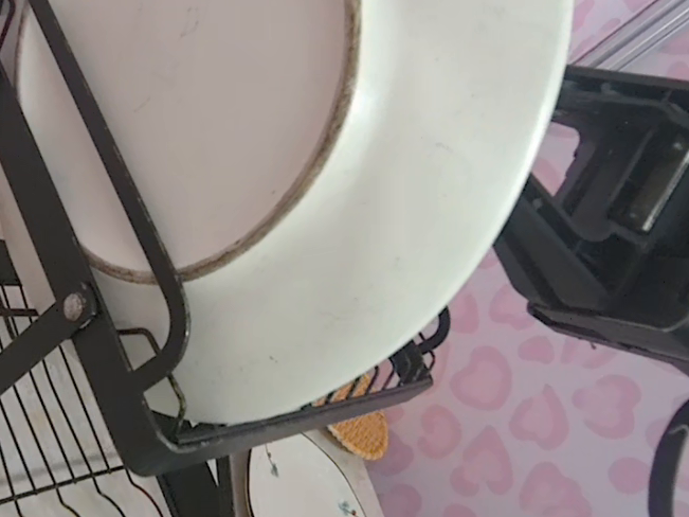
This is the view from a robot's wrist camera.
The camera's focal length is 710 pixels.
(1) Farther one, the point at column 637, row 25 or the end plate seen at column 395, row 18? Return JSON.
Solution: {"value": "point at column 637, row 25"}
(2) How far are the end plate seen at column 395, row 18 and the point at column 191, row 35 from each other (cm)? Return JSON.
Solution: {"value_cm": 6.4}
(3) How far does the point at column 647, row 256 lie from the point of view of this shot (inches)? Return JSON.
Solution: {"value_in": 8.6}
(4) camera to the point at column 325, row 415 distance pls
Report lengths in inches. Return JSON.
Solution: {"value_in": 11.1}
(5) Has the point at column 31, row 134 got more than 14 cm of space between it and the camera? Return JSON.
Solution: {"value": true}
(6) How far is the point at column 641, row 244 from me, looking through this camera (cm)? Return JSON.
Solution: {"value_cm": 21.9}
